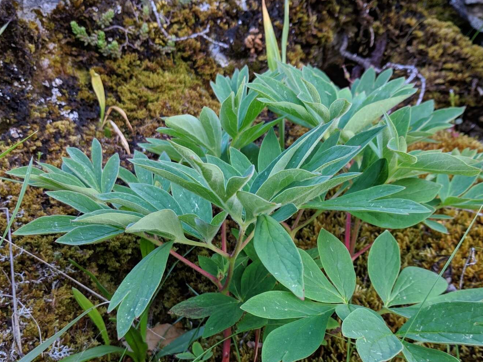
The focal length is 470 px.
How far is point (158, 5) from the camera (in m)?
0.74
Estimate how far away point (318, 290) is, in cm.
39.3
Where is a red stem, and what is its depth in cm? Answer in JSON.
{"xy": [196, 268], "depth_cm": 41.8}
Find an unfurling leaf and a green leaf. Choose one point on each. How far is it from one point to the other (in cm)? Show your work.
Unfurling leaf: at (138, 288), depth ≈ 36.8 cm
Green leaf: at (460, 324), depth ≈ 36.5 cm
Gap in the image plane ≈ 25.4 cm
Depth gap = 36.8 - 36.5 = 0.3 cm
Distance = √(gap in the image plane² + depth gap²) = √(25.4² + 0.3²) = 25.4 cm
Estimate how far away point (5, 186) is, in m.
0.52
